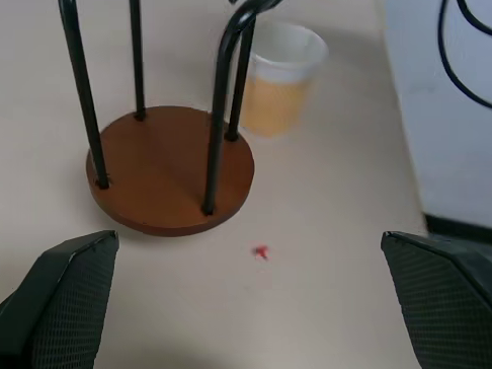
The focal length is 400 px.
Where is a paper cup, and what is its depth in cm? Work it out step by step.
Location: (290, 53)
Edges: (275, 135), (294, 25)
Apparent size = sqrt((294 - 275)^2 + (135 - 25)^2) = 112 px
Actual size: about 9.5 cm
Distance from the camera = focal length * actual size / apparent size = 400 * 9.5 / 112 = 33.9 cm
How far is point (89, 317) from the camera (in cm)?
8.2
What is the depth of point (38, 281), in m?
0.070
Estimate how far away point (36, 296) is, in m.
0.066
